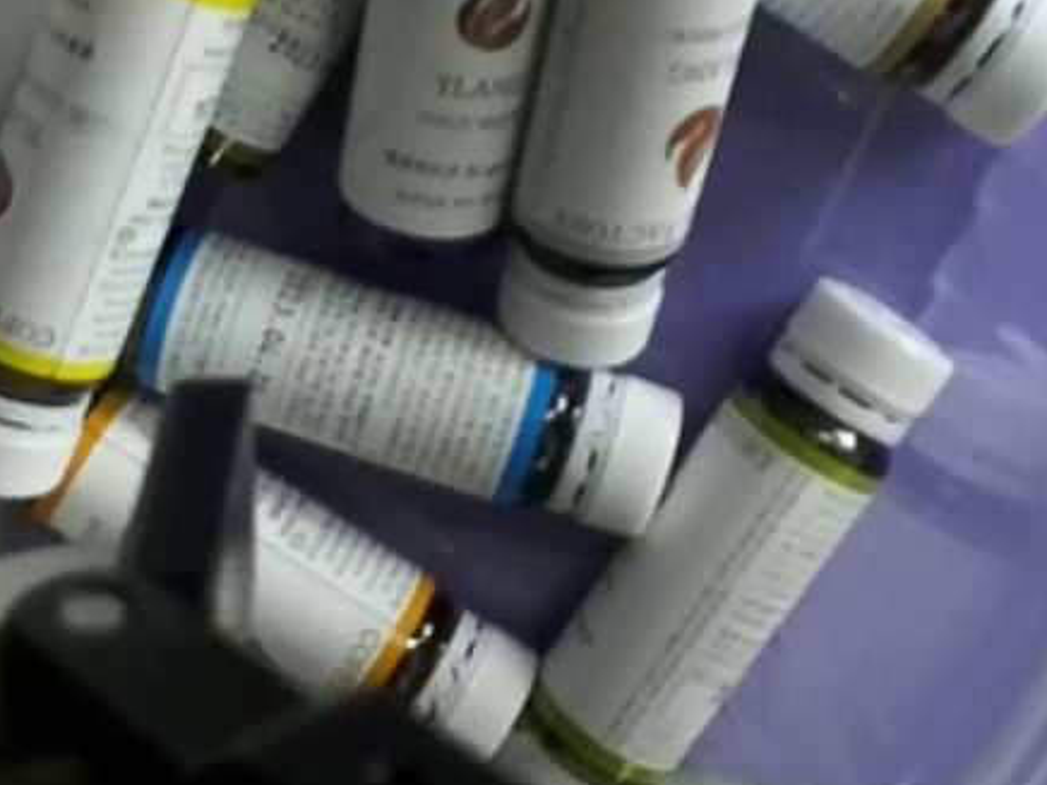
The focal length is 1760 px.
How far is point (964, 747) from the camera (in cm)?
26.8
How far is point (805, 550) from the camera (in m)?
0.243
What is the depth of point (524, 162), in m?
0.234
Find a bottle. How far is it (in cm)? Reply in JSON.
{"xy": [700, 589], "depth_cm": 24.4}
